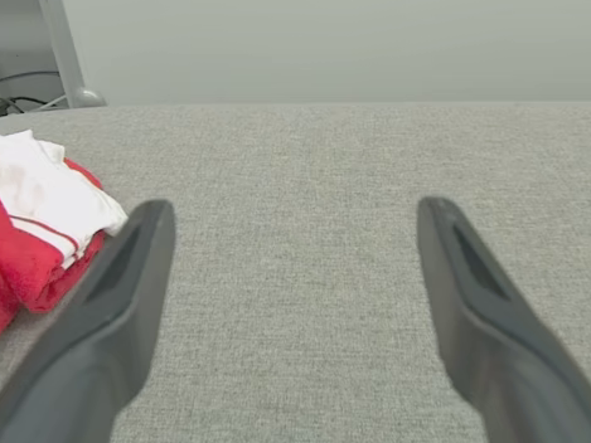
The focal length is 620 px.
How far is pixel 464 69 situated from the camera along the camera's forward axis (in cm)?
66.7

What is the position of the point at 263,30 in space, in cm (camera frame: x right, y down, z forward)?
(-3.4, -21.0, 66.3)

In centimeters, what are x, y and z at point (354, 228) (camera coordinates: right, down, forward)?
(3.1, 0.3, 33.3)

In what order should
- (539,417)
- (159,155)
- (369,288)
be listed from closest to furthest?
(539,417) < (369,288) < (159,155)

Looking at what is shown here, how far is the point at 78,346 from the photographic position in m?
0.07

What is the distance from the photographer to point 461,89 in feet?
2.24

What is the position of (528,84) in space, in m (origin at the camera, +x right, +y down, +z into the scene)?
(0.253, -0.150, 0.670)

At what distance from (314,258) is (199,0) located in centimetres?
43.7

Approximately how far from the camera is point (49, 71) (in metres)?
1.37

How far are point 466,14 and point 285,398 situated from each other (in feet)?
1.65

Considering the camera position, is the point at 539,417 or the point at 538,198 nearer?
the point at 539,417

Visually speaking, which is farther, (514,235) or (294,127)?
(294,127)

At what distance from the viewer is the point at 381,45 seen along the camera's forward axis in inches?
25.99

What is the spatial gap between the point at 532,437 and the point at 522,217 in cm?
28.3

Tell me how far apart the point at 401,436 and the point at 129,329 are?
18.8cm

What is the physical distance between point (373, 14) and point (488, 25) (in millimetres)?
118

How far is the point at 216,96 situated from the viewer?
0.72 m

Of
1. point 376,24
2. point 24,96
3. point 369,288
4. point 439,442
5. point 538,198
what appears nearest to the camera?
point 439,442

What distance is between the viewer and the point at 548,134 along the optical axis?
40.9 cm

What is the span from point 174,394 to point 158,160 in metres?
0.18

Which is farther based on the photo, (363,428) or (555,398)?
(363,428)

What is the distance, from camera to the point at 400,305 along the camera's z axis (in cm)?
29.1

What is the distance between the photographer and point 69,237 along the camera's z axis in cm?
30.0
